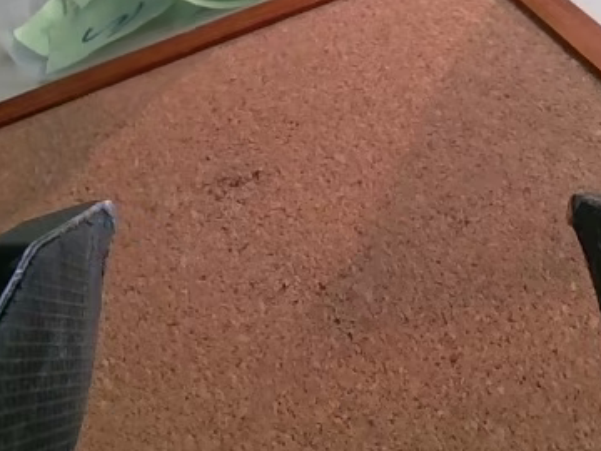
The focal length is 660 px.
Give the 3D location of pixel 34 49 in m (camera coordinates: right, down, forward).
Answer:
(-0.144, -0.095, 0.345)

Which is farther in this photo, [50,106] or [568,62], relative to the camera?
[50,106]

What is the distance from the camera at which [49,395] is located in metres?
0.074

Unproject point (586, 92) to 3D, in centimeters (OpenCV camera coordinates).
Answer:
(11.5, -5.3, 25.9)

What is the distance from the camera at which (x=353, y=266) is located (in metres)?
0.233

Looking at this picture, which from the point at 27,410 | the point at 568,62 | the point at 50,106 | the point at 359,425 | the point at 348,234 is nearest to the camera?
the point at 27,410

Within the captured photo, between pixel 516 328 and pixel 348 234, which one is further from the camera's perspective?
pixel 348 234

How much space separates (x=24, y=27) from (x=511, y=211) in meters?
0.270

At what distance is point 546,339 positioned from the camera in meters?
0.203

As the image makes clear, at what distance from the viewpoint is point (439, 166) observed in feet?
0.828

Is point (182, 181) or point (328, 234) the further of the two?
point (182, 181)

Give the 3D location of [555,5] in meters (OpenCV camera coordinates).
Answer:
(0.116, -0.100, 0.291)

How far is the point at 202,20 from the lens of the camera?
1.108ft

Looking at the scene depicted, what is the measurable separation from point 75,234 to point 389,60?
9.21 inches

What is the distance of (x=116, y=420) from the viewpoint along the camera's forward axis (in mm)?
216

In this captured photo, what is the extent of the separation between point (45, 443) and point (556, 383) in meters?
0.160

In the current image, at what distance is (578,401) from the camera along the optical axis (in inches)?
7.46

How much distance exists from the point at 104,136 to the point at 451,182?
0.161 m

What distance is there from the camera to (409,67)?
11.41 inches

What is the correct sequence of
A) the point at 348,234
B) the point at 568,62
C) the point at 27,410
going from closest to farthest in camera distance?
the point at 27,410 < the point at 348,234 < the point at 568,62

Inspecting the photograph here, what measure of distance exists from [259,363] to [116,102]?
0.537 feet

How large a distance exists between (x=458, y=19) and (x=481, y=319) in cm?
15.8

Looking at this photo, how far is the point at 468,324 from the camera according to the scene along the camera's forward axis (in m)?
0.211
